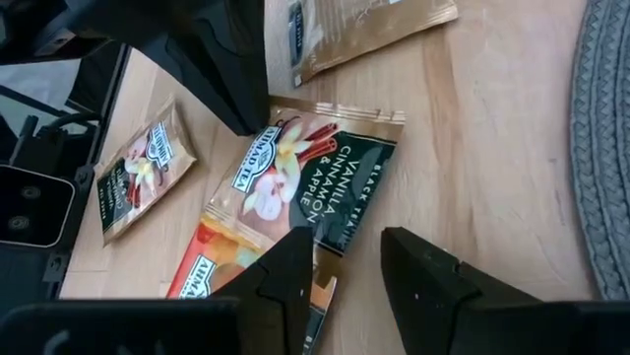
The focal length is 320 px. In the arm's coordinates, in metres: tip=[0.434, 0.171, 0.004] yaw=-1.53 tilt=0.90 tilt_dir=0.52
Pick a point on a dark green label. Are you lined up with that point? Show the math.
Dark green label: at (340, 177)
Going straight down, the gripper lands at: (353, 235)
Gap right in the image: about -0.004 m
Gap up in the image: about 0.022 m
Image right, in the arm's axes = (cos(yaw), sin(yaw)) = (cos(-1.53), sin(-1.53)) = (0.041, -0.999)
Image up, in the arm's axes = (-sin(yaw), cos(yaw)) = (0.999, 0.041)
Move = gap right * image right + gap up * image up = -0.004 * (0.041, -0.999) + 0.022 * (0.999, 0.041) = (0.022, 0.005) m
Target = tip + move = (0.434, 0.171) + (0.022, 0.005) = (0.456, 0.176) m
Distance to move = sqrt(0.022^2 + 0.005^2) = 0.023 m
Lined up (within 0.02 m)? 0.023 >= 0.02, so no
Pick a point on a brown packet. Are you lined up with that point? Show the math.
Brown packet: at (340, 29)
Going straight down, the gripper lands at: (353, 235)
Gap right in the image: about -0.001 m
Gap up in the image: about 0.097 m
Image right, in the arm's axes = (cos(yaw), sin(yaw)) = (cos(-1.53), sin(-1.53)) = (0.041, -0.999)
Image up, in the arm's axes = (-sin(yaw), cos(yaw)) = (0.999, 0.041)
Move = gap right * image right + gap up * image up = -0.001 * (0.041, -0.999) + 0.097 * (0.999, 0.041) = (0.097, 0.005) m
Target = tip + move = (0.434, 0.171) + (0.097, 0.005) = (0.531, 0.176) m
Distance to move = sqrt(0.097^2 + 0.005^2) = 0.097 m
Lined up (within 0.02 m)? 0.097 >= 0.02, so no
